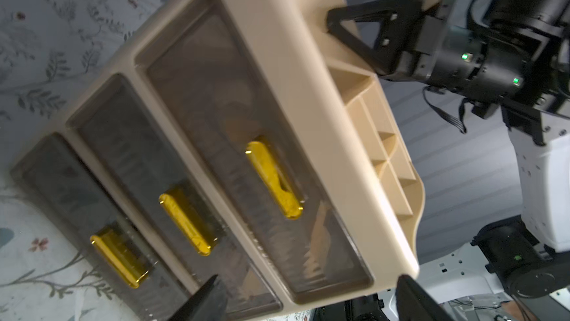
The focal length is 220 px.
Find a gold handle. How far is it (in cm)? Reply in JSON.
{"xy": [260, 156], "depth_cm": 12.3}
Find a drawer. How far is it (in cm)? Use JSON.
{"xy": [113, 123], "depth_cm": 14.5}
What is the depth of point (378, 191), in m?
0.127
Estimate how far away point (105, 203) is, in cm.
16.7
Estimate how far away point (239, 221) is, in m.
0.148
